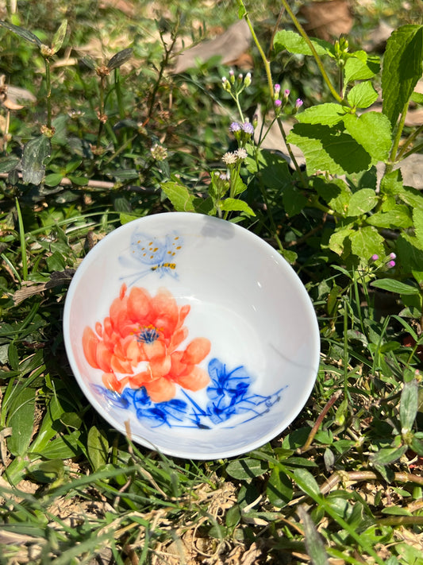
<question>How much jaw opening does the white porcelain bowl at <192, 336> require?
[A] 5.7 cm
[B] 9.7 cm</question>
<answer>[B] 9.7 cm</answer>
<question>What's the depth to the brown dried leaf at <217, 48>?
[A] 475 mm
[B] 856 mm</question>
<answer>[A] 475 mm</answer>
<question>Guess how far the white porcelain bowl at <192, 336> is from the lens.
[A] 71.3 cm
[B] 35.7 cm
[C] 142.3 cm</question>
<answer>[B] 35.7 cm</answer>
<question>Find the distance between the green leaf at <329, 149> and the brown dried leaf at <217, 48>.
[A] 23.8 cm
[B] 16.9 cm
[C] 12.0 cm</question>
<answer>[B] 16.9 cm</answer>
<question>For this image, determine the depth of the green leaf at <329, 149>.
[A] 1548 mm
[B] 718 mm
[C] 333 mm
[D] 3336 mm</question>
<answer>[C] 333 mm</answer>
